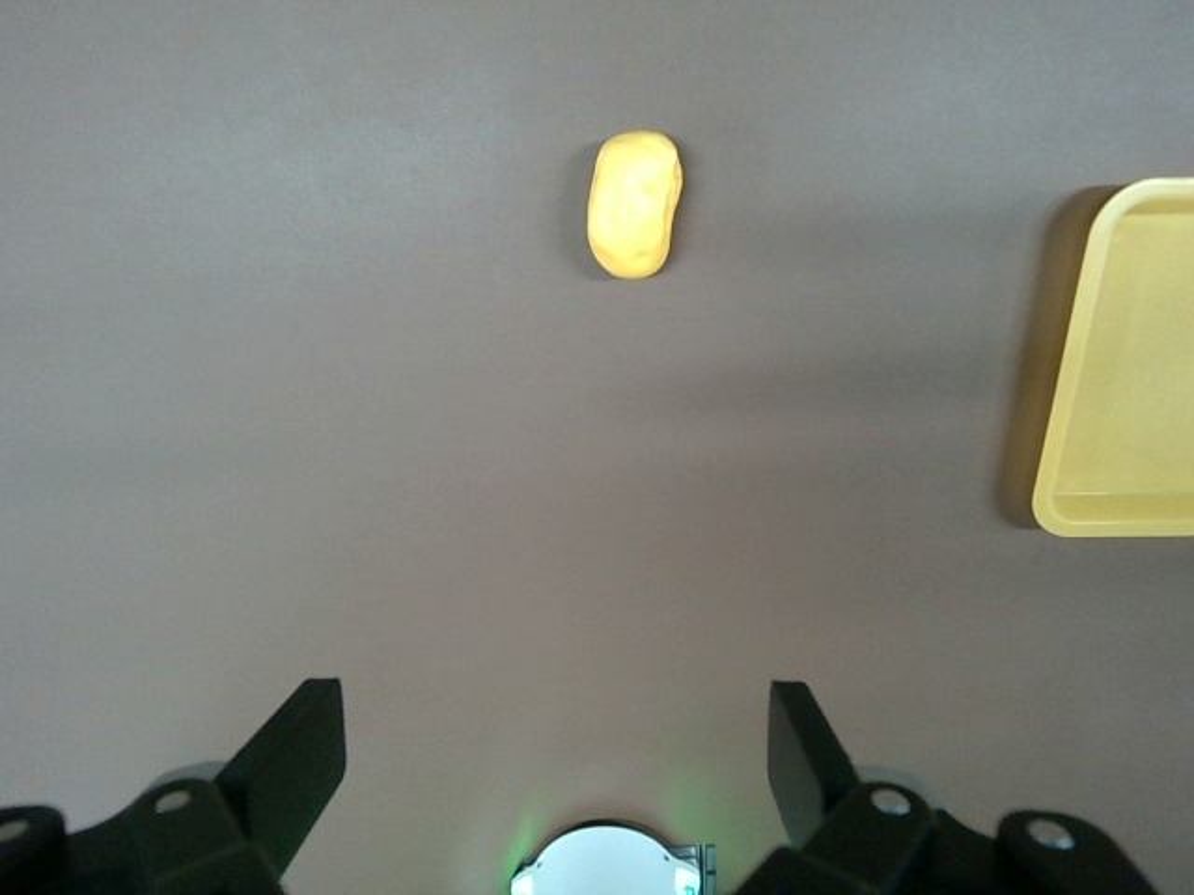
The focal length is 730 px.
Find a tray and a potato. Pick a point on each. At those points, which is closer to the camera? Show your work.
Tray: pixel (1118, 373), depth ≈ 52.8 cm
Potato: pixel (635, 206), depth ≈ 44.1 cm
Comparison: 44.1 < 52.8
Answer: potato
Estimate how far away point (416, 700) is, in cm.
63.7
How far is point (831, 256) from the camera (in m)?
0.504
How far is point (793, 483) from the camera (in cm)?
56.3
